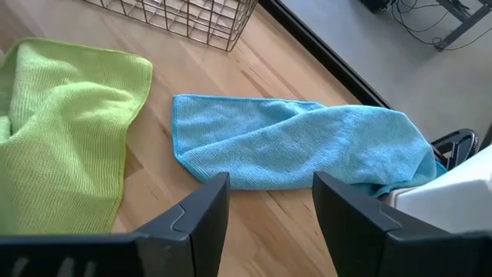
In photo terms, if a rope tied to the lime green towel at pixel x=75, y=88 is pulled rightwards, does the lime green towel at pixel x=75, y=88 move away from the centre or toward the centre? Answer: toward the centre
If the gripper is at the image centre, which way, right or left, must it move in the image to reach the lime green towel at pixel x=75, y=88? Answer: left
